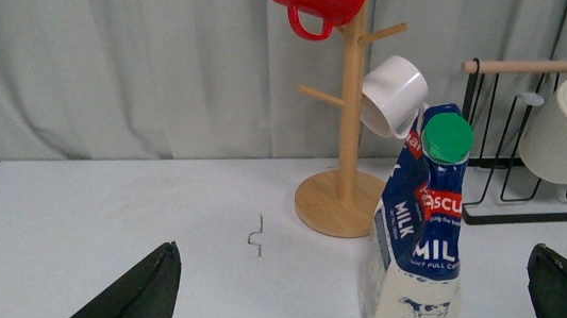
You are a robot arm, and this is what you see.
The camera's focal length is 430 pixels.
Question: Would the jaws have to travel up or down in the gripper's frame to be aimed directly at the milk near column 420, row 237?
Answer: down

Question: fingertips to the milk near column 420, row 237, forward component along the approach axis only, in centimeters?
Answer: 13.3 centimeters

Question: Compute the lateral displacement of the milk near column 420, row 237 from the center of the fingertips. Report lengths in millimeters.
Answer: 64 millimeters to the right

